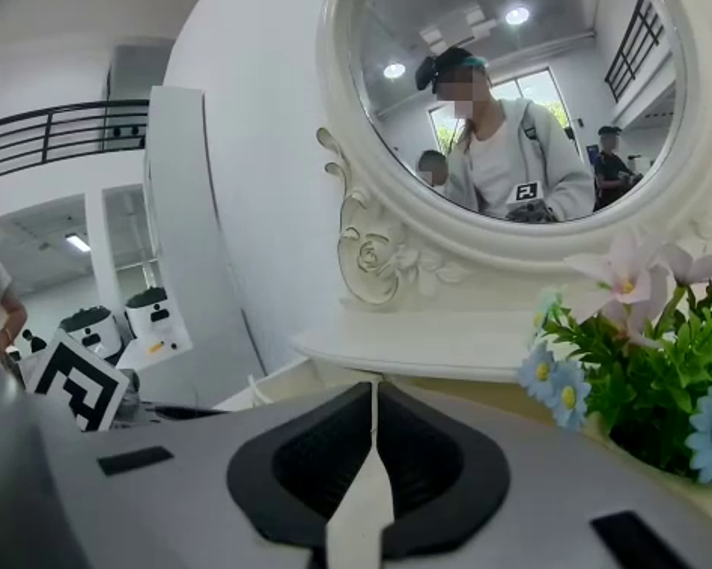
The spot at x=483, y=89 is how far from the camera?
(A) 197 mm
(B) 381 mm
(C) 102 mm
A

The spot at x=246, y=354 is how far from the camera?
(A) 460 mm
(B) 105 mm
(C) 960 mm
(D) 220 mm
C

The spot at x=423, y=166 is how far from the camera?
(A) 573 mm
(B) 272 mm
B

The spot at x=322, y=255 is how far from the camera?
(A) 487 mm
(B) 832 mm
A

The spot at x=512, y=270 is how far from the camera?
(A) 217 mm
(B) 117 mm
A

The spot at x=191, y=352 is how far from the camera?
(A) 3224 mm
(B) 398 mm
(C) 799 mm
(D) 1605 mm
C

